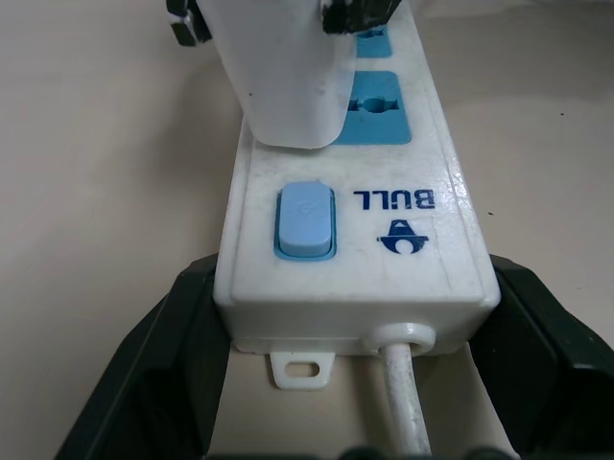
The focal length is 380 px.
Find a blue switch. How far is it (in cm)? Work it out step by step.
Position in the image: (307, 220)
Opposite edges: (275, 221), (335, 221)
Size in pixels = 335 − 275 = 60 px
True size ≈ 1.3 cm
Depth = focal length × true size ÷ size in pixels = 380 × 1.3 ÷ 60 = 8.2 cm
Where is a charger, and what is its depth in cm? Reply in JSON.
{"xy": [283, 72], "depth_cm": 7.2}
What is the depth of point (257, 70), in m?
0.07
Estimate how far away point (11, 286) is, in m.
0.11
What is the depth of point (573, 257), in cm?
11.3
